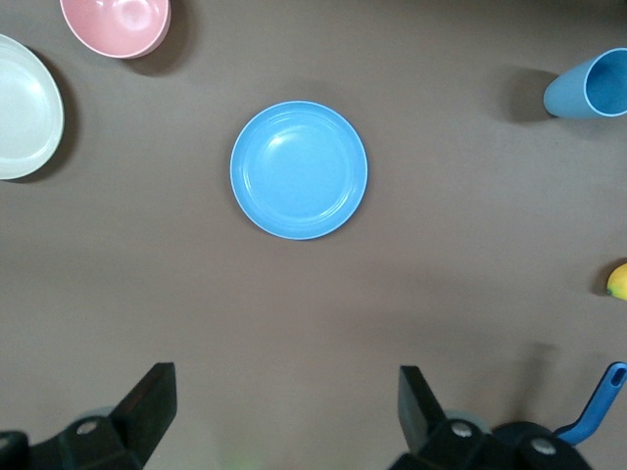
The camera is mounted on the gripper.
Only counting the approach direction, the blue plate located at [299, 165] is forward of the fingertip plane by 42cm.
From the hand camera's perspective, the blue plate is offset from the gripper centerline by 12cm up.
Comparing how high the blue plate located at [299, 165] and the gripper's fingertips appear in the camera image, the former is higher.
